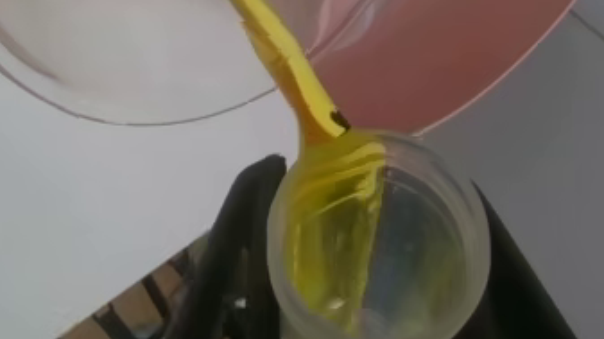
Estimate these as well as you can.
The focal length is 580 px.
Can you estimate how far the spot at pixel (120, 158) is from the spot at pixel (273, 126)?
A) 92 millimetres
B) 42 millimetres
A)

I'm trying to tell which is farther from the camera, the spot at pixel (273, 126) or the spot at pixel (491, 108).
A) the spot at pixel (491, 108)
B) the spot at pixel (273, 126)
A)

Which is farther out, the spot at pixel (120, 158) or the spot at pixel (567, 221)?
A) the spot at pixel (120, 158)
B) the spot at pixel (567, 221)
B)

What depth does the camera see the spot at pixel (549, 196) at?
A) 448 millimetres
B) 2129 millimetres
C) 977 millimetres
A)

Where along the depth axis is the spot at pixel (545, 49), counting from the camera?
A) 438 millimetres
B) 104 millimetres
C) 213 millimetres
A)

Tell me if the spot at pixel (34, 307) is nearer to the camera than 100 millimetres.
A) Yes
B) No
B)

how far between the spot at pixel (549, 196) and the spot at pixel (491, 108)
A) 82 millimetres
B) 51 millimetres
A)

